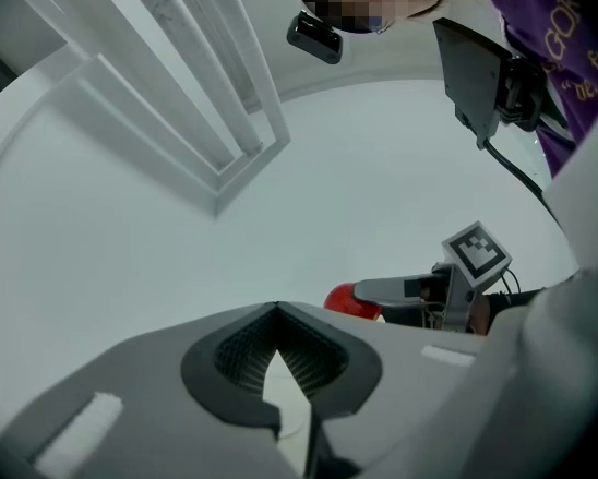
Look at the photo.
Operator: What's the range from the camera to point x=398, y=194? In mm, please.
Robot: 691 millimetres.
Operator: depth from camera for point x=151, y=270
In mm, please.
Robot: 434 millimetres.
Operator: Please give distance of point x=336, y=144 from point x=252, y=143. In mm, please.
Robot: 491 millimetres.
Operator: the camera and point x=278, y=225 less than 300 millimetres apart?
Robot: No.
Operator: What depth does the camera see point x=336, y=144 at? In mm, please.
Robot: 825 millimetres.
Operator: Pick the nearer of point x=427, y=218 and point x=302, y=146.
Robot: Point x=427, y=218.
